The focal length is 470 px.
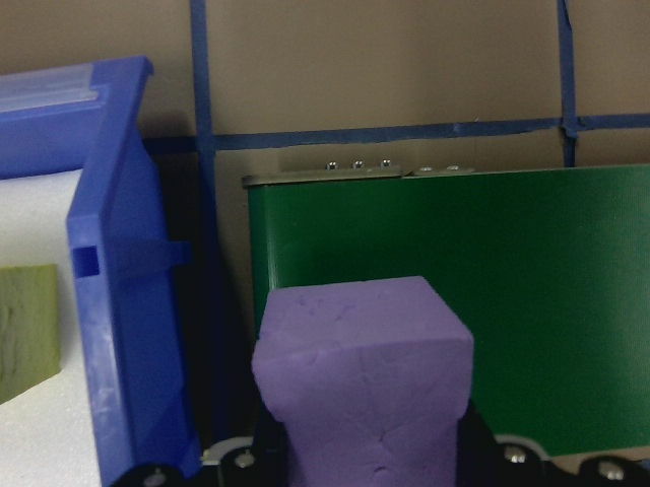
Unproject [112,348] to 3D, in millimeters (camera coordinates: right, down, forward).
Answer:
(-76, 37, 164)

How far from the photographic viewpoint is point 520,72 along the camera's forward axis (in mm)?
308

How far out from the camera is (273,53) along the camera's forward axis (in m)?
0.301

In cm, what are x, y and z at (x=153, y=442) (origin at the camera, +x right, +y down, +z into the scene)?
(-7.2, 8.2, 19.4)

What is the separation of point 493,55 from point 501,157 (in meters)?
0.067

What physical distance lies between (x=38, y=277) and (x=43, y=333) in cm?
3.0

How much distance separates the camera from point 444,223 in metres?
0.238

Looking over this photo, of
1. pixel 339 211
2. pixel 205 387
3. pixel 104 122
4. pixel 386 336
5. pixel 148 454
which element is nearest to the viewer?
pixel 386 336

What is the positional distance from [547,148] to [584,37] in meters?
0.078

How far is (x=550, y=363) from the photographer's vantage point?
0.243m

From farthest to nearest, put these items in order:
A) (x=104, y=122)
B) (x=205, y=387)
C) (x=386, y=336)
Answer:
(x=205, y=387) → (x=104, y=122) → (x=386, y=336)

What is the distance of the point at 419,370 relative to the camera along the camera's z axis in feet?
0.440

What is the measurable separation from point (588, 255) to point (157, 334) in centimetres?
22.1

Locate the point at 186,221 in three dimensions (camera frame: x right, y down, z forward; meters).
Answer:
(-0.090, -0.014, 0.298)

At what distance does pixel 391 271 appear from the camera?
23.7 centimetres

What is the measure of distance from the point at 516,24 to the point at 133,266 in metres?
0.279

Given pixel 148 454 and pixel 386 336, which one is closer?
pixel 386 336

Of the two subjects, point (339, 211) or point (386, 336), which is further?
point (339, 211)

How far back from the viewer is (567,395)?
244 mm

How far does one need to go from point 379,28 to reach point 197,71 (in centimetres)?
12.0

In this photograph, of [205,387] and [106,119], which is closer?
[106,119]

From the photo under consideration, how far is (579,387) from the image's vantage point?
24.4cm

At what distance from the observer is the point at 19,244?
0.863 feet
